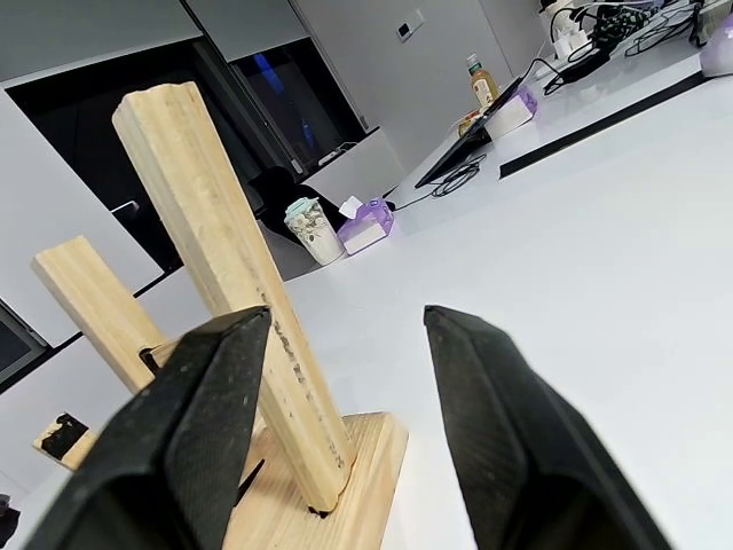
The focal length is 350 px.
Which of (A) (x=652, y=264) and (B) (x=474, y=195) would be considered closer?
(A) (x=652, y=264)

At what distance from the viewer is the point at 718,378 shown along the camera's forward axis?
15.4 cm

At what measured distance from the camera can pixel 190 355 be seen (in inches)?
2.82

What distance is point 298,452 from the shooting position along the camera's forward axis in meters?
0.182

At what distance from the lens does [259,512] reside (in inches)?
8.81

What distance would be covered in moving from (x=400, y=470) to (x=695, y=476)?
0.461 feet

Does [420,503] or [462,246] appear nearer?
[420,503]

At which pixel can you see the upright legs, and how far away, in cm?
[229, 299], 15.8 cm

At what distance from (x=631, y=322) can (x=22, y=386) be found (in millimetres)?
1561

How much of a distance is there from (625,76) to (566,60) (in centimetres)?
58.1

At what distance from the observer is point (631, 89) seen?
1.802 ft

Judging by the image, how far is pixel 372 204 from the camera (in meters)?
0.745

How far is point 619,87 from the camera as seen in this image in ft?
1.955

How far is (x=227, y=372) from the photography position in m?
0.074

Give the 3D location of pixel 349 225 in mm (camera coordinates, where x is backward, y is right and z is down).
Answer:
(-719, -15, -146)

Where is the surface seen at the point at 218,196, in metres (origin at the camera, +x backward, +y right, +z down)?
(-0.156, -0.062, -0.044)

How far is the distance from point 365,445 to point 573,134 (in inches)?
22.41

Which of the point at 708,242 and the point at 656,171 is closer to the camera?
the point at 708,242
